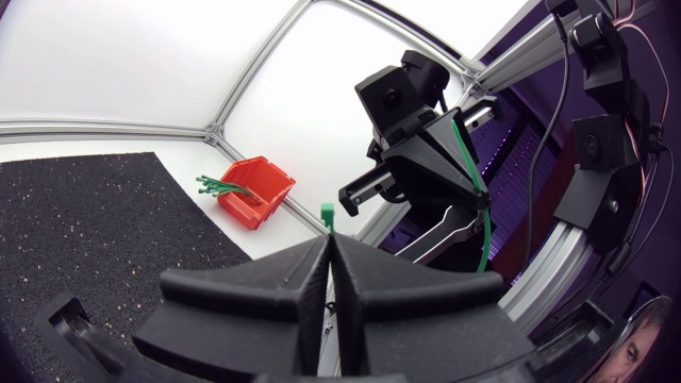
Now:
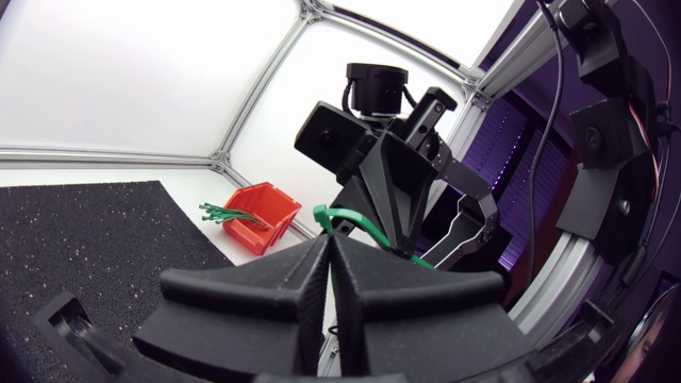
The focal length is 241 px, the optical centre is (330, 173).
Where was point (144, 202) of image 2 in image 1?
[139, 174]
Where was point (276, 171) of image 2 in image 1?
[270, 146]
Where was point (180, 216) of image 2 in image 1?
[175, 189]
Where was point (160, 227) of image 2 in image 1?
[155, 200]
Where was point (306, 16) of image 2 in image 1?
out of view
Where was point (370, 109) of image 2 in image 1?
moved
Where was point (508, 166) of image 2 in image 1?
[496, 158]
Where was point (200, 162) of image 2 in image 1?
[194, 134]
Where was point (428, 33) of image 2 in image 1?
[433, 22]
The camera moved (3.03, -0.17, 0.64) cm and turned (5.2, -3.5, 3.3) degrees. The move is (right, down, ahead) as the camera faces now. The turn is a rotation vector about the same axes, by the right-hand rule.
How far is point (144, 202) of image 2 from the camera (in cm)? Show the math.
Same point in image 1: (139, 174)
Lens distortion: too large to triangulate
Estimated depth ≈ 44.4 cm
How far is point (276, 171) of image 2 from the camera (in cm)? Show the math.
Same point in image 1: (270, 146)
Lens distortion: small
Corrected for the turn = (270, 146) rotated by (-5.2, 3.5, -3.3) degrees = (285, 171)
Parallax in x = 285 - 276 = 9 px, too small to triangulate
Estimated depth ≈ 89.0 cm
